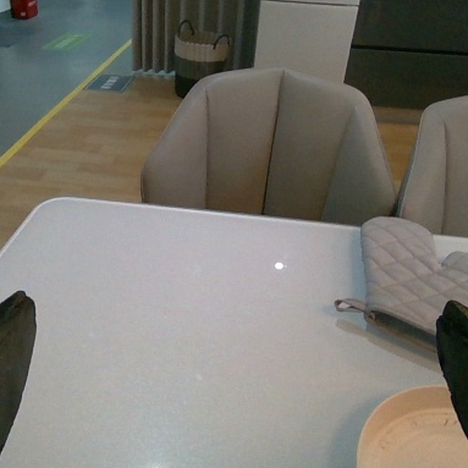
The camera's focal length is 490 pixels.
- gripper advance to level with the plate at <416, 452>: 18.8 cm
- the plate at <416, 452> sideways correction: 19.4 cm right
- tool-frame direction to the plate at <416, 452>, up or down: down
